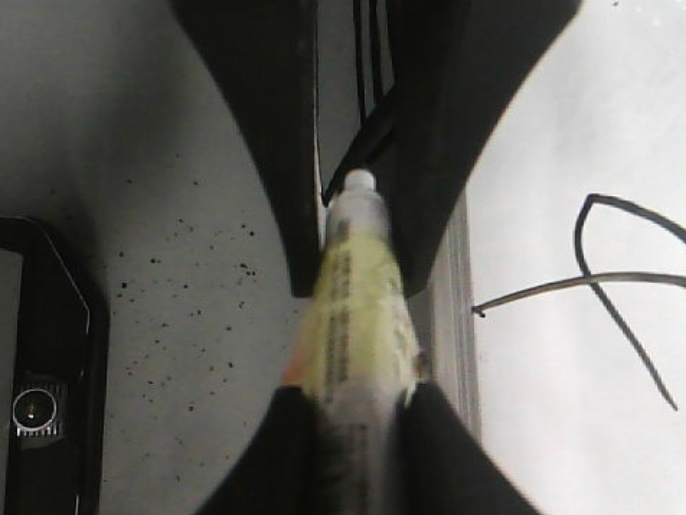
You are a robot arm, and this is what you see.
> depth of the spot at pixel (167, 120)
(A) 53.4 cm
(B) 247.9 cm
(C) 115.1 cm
(C) 115.1 cm
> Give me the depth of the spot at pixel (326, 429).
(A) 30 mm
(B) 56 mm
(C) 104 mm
(C) 104 mm
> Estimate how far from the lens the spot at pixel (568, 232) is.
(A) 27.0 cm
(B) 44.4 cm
(A) 27.0 cm
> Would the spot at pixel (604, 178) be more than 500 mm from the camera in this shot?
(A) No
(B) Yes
(A) No
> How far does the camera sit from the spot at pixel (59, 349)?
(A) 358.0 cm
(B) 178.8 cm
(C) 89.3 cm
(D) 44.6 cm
(C) 89.3 cm
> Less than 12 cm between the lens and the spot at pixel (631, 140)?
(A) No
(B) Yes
(A) No
